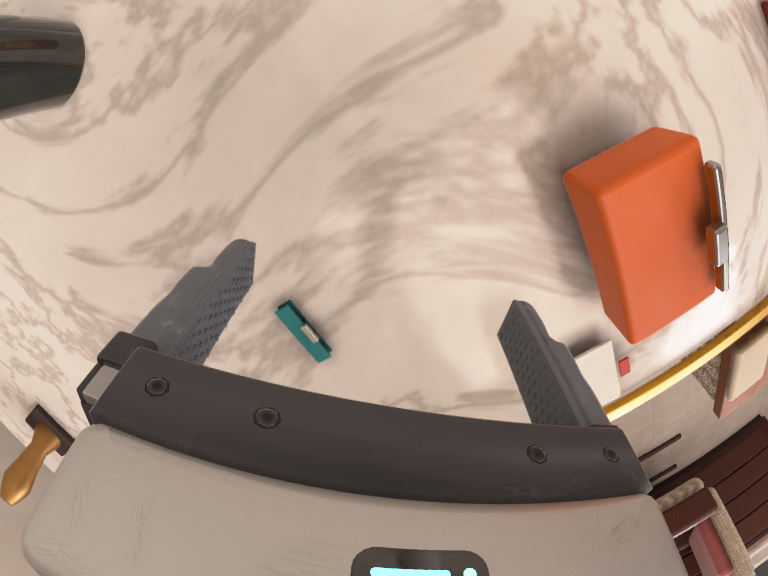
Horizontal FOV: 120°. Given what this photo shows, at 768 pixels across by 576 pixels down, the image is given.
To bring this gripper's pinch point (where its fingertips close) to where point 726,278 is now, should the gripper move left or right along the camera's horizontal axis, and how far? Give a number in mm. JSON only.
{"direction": "right", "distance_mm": 238}

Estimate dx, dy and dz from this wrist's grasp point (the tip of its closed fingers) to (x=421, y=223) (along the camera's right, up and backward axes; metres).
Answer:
(0.027, 0.048, -0.107)

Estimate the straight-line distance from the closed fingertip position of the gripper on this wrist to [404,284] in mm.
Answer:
131

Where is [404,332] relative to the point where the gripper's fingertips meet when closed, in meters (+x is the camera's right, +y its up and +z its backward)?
(0.017, -0.036, -0.152)

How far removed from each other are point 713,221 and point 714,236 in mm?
20

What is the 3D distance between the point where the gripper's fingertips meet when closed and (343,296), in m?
0.140

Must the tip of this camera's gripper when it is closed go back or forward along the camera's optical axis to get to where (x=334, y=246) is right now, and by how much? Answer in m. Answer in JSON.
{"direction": "forward", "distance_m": 0.116}

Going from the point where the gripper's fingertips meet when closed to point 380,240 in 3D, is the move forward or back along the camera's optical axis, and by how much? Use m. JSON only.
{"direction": "forward", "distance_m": 0.113}

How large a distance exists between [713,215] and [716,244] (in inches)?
0.85

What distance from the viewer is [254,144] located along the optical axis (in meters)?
0.231

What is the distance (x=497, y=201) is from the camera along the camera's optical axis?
25.0 centimetres

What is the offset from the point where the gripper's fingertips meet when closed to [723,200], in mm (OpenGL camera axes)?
(207, 55, 2)

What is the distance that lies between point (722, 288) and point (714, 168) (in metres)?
0.093

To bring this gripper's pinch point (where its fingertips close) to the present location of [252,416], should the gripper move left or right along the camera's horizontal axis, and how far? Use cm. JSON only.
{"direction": "left", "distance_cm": 2.2}

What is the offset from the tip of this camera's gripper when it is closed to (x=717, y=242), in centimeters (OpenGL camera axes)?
(20.3, 2.9, -0.4)

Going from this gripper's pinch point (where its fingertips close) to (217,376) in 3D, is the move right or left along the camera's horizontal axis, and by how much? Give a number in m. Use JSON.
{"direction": "left", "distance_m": 0.030}

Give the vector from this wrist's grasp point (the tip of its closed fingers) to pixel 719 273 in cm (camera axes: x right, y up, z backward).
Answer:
(23.4, 1.1, -2.7)

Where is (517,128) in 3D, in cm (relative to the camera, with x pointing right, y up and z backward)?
(9.2, 11.0, -22.5)

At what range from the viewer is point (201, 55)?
0.198m

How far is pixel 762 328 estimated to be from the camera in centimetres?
54.6
